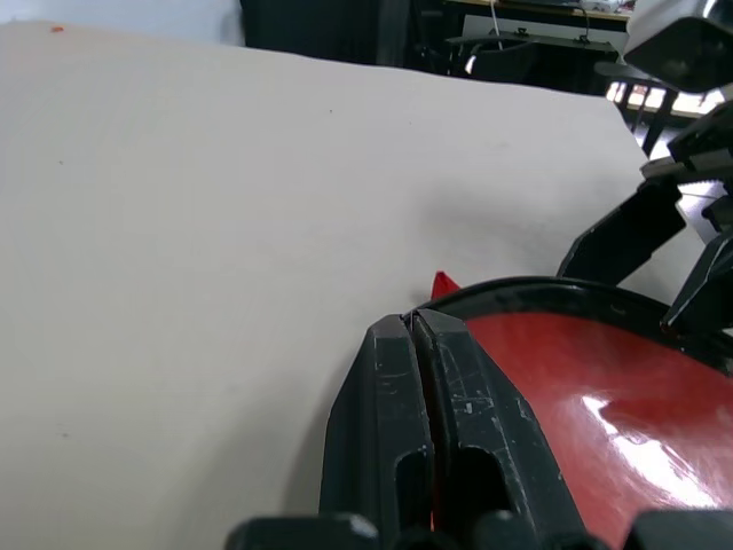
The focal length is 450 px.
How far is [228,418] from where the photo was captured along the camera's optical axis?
0.501ft

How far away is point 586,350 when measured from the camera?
16.7 centimetres

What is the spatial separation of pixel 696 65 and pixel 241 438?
206mm

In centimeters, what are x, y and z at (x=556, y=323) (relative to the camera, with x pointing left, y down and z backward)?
(-7.2, 1.7, -17.1)

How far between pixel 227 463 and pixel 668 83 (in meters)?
0.211

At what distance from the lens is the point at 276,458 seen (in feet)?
0.468

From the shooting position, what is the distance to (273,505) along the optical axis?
130 millimetres

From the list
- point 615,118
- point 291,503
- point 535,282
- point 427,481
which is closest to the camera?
point 427,481

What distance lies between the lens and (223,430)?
14.9 cm

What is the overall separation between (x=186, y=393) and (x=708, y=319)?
0.186 m

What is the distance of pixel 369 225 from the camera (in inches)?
10.63

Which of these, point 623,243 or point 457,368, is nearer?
point 457,368

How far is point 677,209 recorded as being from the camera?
8.06 inches

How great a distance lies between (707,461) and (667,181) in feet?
0.379

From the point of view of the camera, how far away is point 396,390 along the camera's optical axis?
0.222 feet

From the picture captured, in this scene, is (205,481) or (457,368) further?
(205,481)

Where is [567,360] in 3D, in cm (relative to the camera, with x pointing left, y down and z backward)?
(-7.3, 3.0, -16.4)

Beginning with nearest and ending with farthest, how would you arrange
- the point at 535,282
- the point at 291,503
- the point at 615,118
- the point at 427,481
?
the point at 427,481
the point at 291,503
the point at 535,282
the point at 615,118

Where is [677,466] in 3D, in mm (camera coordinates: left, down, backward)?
(-98, 60, -141)

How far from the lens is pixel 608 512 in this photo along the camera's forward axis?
12.8 cm

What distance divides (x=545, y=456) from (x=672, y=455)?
0.116 metres

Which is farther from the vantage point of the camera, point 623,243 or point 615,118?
point 615,118

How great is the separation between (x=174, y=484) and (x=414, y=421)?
0.102 meters
